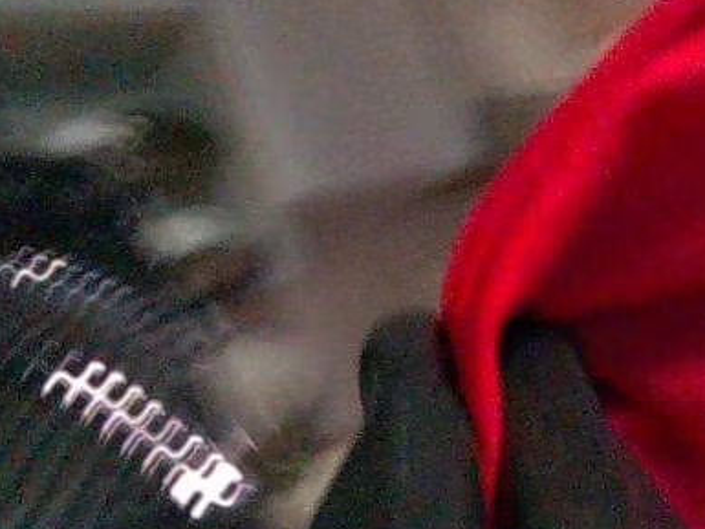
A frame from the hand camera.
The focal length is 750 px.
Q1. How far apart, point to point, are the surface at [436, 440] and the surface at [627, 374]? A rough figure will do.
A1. approx 3 cm

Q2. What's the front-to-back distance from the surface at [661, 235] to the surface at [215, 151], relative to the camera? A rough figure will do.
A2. 81 cm.

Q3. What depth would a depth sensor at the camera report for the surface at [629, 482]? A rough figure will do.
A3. 6 cm or so.

